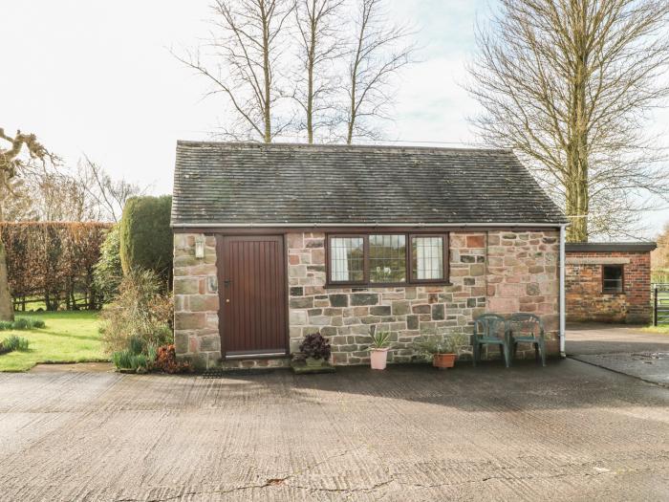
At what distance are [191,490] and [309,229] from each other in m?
5.91

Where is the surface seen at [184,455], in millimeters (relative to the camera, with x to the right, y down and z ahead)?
(-1540, 2106, 5332)

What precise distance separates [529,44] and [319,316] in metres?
13.7

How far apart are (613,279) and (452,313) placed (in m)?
9.34

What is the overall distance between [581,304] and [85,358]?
48.0 feet

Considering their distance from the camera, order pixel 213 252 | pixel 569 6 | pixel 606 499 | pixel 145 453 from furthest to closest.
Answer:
pixel 569 6 > pixel 213 252 > pixel 145 453 > pixel 606 499

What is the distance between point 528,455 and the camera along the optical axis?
536cm

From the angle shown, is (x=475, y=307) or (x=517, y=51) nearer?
(x=475, y=307)

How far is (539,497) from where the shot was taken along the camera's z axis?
173 inches

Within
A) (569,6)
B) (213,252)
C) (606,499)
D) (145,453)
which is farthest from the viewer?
(569,6)

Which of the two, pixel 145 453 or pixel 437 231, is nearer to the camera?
pixel 145 453

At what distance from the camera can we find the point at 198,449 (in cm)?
550

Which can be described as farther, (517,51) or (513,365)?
(517,51)

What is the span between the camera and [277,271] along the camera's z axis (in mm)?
9836

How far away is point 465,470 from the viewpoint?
4.95 meters

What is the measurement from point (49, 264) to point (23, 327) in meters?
4.68

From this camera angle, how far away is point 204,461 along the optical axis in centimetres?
517

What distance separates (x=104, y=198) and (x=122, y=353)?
97.4 ft

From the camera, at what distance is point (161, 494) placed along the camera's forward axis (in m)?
4.41

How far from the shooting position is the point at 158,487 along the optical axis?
4570 millimetres

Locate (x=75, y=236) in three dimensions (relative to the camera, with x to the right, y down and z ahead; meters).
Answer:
(-8.94, -0.49, 17.83)

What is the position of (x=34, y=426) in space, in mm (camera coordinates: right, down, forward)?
(-3608, 2118, 6234)

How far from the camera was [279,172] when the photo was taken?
36.6 ft
